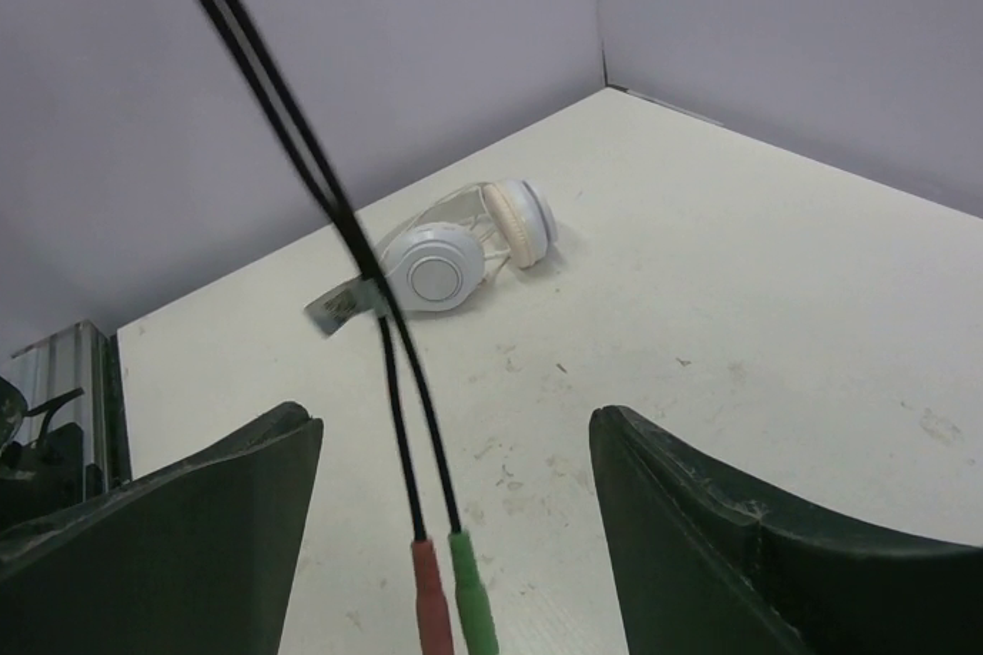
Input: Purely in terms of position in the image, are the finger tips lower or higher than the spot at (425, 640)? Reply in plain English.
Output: The finger tips are higher in the image.
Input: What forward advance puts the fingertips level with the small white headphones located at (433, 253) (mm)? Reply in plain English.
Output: For the fingertips to be even with the small white headphones located at (433, 253), the arm must advance 322 mm.
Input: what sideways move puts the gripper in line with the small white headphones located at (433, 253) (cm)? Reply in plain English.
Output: Relative to the jaws, the side-to-side position of the small white headphones located at (433, 253) is 2.4 cm left.
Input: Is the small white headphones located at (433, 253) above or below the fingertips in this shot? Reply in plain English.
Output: In the shot, the small white headphones located at (433, 253) is above the fingertips.
